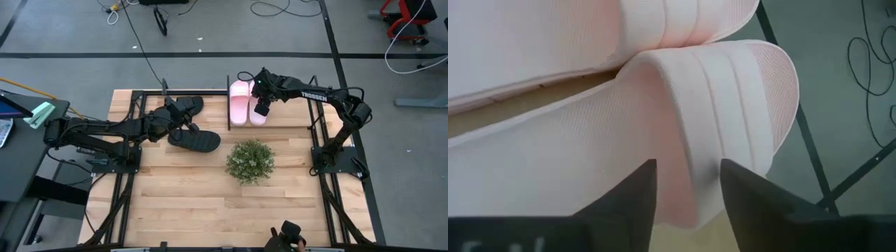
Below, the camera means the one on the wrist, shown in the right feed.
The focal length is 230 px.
Work out where to send the fingers, relative to themselves, to reach the strap at x=710, y=120. (Unit: mm)
11 to the right, 17 up, 18 forward
